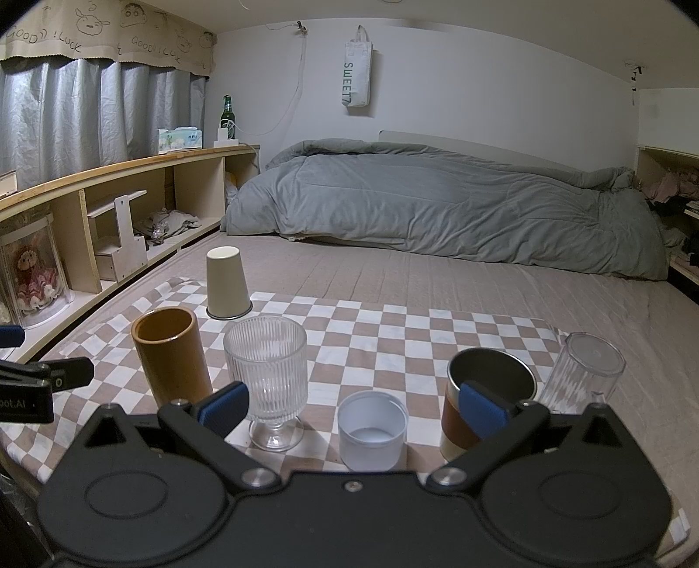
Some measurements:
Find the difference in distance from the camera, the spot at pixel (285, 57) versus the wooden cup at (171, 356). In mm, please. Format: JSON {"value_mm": 907}
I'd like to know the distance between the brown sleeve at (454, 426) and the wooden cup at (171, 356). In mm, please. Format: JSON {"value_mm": 266}
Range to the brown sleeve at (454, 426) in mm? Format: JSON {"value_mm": 270}
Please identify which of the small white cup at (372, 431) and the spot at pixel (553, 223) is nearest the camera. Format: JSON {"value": "small white cup at (372, 431)"}
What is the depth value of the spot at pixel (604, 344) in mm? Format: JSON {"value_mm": 264}
